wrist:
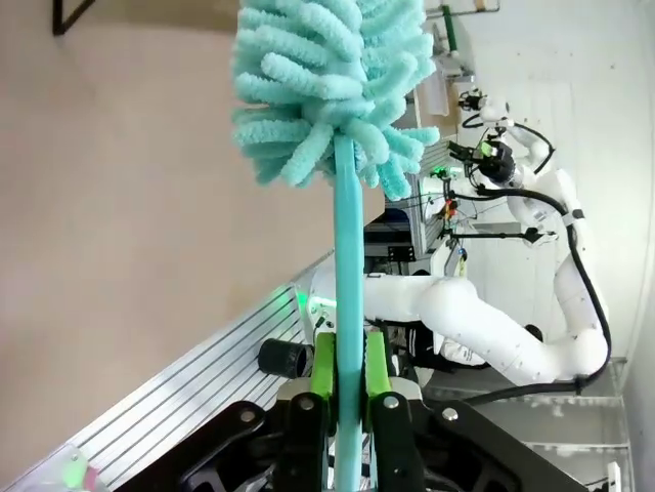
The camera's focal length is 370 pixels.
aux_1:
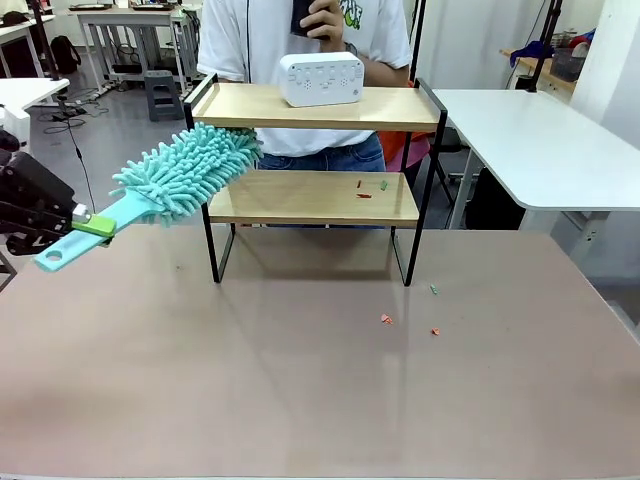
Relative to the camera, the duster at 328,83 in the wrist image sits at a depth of 0.11 metres.
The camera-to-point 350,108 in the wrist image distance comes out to 0.12 metres.
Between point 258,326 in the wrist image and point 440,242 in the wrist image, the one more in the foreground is point 258,326 in the wrist image.
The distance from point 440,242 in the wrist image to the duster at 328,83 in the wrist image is 2.22 metres.
